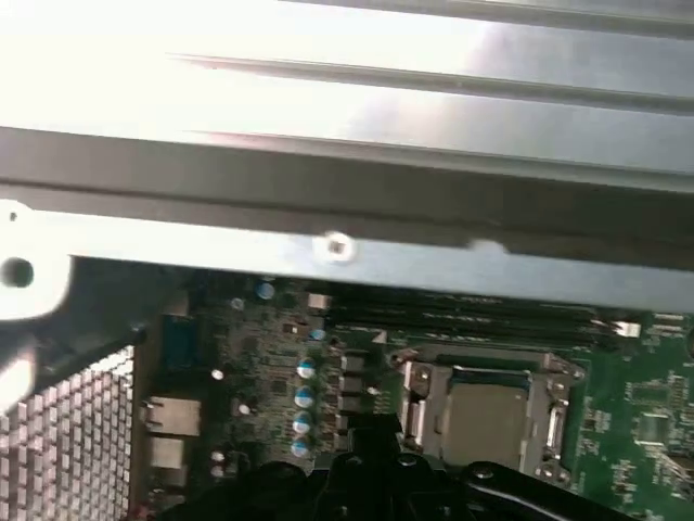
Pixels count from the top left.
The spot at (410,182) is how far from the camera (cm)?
It's 6.4 cm away.

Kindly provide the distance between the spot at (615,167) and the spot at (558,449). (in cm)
Roughly 15.8 cm in a straight line.

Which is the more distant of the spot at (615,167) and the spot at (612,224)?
The spot at (615,167) is deeper.

